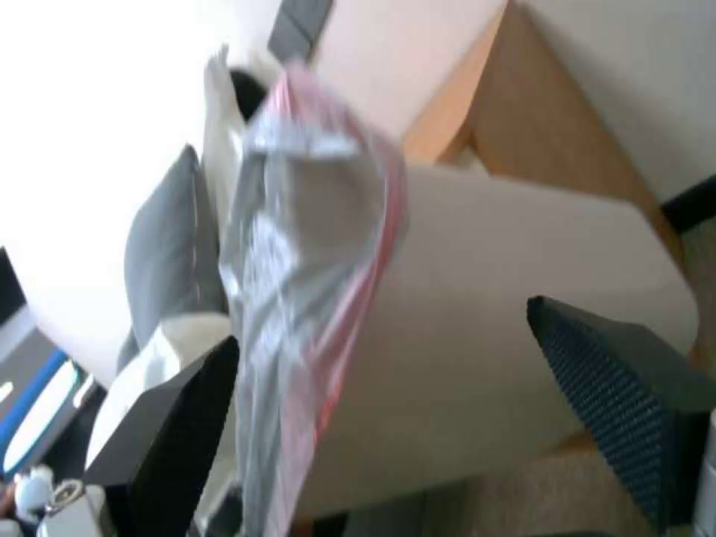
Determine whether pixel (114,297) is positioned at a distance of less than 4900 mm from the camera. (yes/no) yes
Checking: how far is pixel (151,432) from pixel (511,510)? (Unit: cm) 68.4 cm
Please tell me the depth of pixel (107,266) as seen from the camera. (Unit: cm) 199.2 cm
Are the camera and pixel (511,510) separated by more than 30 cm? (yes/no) yes
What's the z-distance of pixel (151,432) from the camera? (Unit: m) 0.085 m
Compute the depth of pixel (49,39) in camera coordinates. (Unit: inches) 44.3 in
